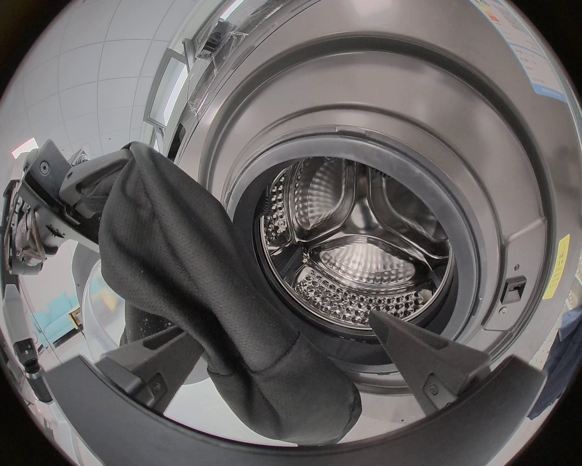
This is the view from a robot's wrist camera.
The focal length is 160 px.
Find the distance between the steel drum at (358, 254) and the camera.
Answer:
17.2 in
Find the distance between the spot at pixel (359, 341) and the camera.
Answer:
8.9 in
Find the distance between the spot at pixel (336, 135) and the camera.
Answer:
3.8 in
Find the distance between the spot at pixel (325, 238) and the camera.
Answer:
19.3 in
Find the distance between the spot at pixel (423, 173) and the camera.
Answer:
2.9 in
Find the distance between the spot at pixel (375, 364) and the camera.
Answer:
6.2 in
